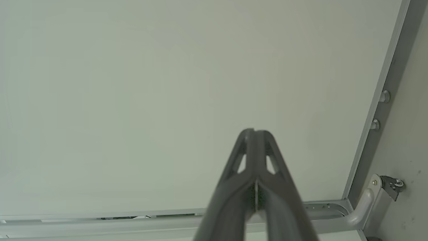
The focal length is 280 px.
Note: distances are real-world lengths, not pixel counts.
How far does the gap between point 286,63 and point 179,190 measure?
0.522 meters

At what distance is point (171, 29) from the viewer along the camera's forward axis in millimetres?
634

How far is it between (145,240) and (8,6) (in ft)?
2.171

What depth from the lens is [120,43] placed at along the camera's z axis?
2.129 ft

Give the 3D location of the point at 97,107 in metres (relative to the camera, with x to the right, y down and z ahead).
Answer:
(-0.289, -0.034, 0.732)

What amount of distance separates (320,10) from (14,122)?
0.800 meters

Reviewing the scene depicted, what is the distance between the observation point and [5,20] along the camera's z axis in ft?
2.015

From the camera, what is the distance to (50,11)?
60.8cm

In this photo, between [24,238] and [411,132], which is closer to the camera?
[411,132]

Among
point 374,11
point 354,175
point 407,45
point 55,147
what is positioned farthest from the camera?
point 354,175

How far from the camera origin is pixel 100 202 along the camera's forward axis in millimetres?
929

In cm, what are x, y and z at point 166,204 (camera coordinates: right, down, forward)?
(-15.2, 27.8, 94.0)

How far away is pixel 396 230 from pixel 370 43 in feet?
1.770

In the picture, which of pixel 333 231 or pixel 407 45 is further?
pixel 333 231

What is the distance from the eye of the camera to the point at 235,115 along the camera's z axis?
75.6cm

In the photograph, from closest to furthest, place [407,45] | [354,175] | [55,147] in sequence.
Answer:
[407,45], [55,147], [354,175]

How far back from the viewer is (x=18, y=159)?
32.11 inches

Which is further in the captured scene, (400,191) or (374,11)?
(400,191)

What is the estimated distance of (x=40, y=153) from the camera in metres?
0.807

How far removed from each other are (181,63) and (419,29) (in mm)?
593

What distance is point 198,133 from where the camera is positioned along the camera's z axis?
31.01 inches

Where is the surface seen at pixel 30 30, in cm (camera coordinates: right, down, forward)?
(-39.3, -19.4, 62.7)

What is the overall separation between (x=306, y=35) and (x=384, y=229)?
2.122 feet
